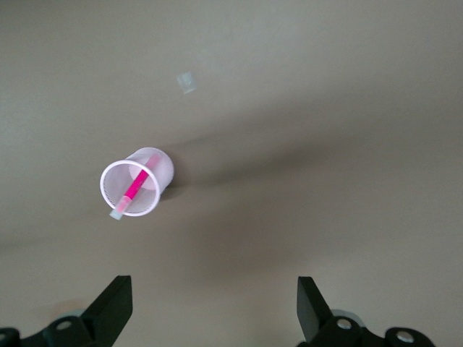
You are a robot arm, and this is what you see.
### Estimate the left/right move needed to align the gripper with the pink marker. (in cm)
left: 16.8 cm

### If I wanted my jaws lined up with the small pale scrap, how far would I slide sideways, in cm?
left: 6.8 cm

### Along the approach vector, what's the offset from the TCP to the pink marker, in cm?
25.9 cm

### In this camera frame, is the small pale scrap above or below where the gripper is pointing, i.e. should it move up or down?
up

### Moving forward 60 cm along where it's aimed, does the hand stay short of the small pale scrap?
no

